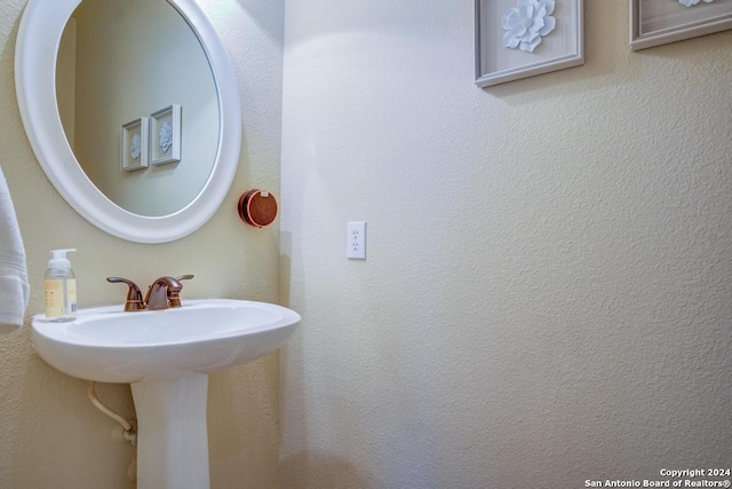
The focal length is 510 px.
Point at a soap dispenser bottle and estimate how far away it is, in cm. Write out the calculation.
Location: (60, 288)
Opposite edges: (60, 250), (61, 322)
Size in pixels = √((61 − 60)² + (322 − 250)²) = 72 px
Actual size ≈ 17.4 cm
Distance from the camera = focal length × actual size ÷ size in pixels = 510 × 17.4 ÷ 72 = 123.2 cm
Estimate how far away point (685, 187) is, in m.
1.136
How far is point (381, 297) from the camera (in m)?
1.573
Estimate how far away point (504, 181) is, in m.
1.356
